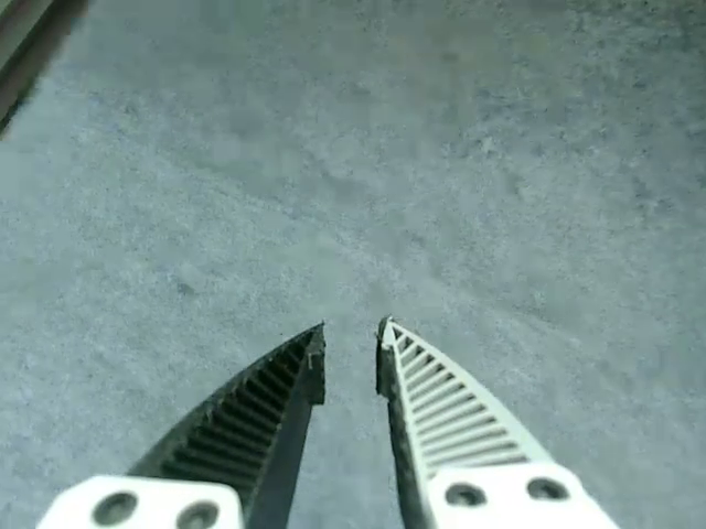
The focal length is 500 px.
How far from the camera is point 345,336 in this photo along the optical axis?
0.860 ft

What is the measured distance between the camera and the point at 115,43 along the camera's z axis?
0.347 meters

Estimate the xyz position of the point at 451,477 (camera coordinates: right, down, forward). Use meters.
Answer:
(0.015, 0.033, 0.076)

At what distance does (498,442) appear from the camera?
8.7cm

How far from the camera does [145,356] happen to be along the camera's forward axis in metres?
0.284

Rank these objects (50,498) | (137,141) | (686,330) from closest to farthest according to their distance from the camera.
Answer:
1. (686,330)
2. (50,498)
3. (137,141)

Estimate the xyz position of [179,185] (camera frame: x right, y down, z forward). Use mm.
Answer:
(-107, -48, 307)

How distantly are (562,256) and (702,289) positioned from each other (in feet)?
0.206

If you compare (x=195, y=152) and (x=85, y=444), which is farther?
(x=195, y=152)

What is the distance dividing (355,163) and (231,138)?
0.082m

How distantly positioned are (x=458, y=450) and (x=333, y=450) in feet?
0.581

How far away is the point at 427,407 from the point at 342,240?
185 mm

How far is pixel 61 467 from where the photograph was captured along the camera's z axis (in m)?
0.277

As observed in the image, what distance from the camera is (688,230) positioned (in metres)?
0.240

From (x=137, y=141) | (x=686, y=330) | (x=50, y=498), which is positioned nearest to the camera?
(x=686, y=330)

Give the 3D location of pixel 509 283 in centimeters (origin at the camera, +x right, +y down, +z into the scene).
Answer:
(7.9, 1.0, 25.1)

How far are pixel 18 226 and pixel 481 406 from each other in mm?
337

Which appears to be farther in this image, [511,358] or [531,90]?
[531,90]

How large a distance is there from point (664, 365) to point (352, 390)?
146 millimetres

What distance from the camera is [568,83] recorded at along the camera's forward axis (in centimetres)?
27.2

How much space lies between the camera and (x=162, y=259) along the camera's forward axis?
297 mm

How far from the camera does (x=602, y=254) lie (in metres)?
0.246

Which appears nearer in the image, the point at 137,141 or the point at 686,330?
the point at 686,330
